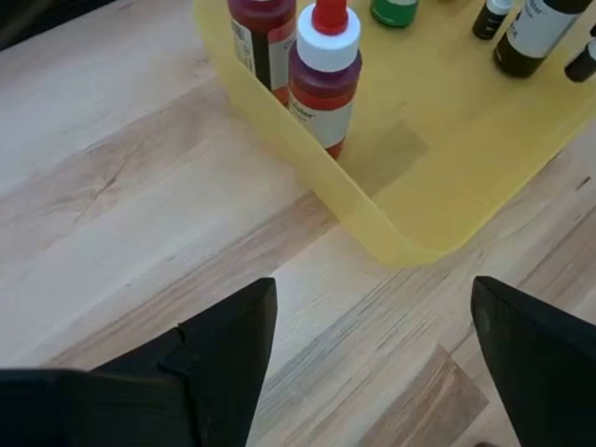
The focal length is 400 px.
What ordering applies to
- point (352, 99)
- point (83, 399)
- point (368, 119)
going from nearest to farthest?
point (83, 399) → point (352, 99) → point (368, 119)

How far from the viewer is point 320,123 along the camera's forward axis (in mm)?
204

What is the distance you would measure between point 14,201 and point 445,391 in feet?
0.861

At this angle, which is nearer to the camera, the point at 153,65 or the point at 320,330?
the point at 320,330

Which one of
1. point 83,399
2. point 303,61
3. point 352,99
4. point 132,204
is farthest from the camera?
point 132,204

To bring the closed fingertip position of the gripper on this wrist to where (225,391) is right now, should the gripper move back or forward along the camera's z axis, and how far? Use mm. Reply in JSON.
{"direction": "back", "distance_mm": 33}

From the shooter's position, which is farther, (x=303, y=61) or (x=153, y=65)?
(x=153, y=65)

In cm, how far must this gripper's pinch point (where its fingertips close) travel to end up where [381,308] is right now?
12.3

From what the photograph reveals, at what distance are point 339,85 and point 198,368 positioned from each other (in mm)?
147

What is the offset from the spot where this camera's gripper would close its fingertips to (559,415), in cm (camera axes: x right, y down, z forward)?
(2.5, 1.4, -4.1)

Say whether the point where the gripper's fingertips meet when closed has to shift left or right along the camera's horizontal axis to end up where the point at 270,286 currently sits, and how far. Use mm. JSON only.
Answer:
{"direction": "left", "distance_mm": 29}

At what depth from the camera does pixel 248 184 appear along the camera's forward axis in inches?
9.83

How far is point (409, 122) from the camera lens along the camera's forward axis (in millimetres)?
268

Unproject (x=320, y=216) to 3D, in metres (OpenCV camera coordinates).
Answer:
(0.014, -0.004, 0.243)

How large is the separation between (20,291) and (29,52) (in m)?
0.159

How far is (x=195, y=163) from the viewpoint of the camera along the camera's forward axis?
254 mm

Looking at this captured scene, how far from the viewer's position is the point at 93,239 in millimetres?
236

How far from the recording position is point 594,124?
10.76 inches

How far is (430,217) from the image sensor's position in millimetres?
244

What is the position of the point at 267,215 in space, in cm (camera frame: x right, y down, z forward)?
(-1.7, -0.5, 24.3)

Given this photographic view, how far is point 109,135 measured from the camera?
259 millimetres

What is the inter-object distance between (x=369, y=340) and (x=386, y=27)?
0.227m

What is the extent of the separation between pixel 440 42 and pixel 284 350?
246 mm

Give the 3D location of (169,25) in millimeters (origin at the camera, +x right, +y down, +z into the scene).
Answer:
(-89, -138, 291)

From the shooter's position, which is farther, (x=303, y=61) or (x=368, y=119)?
(x=368, y=119)

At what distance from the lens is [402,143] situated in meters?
0.262

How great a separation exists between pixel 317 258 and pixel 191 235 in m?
0.073
